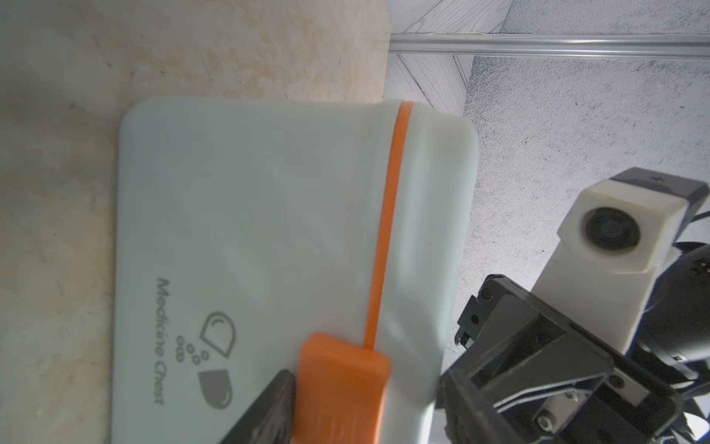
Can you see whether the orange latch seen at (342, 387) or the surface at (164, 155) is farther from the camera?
the surface at (164, 155)
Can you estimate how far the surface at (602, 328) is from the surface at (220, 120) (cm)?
21.1 cm
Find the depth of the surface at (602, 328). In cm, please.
13.6 cm
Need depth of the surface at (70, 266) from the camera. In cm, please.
10.2 cm
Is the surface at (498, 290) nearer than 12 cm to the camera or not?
no
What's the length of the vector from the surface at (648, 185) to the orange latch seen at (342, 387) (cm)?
13.8 cm
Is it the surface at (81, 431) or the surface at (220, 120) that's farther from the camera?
the surface at (81, 431)
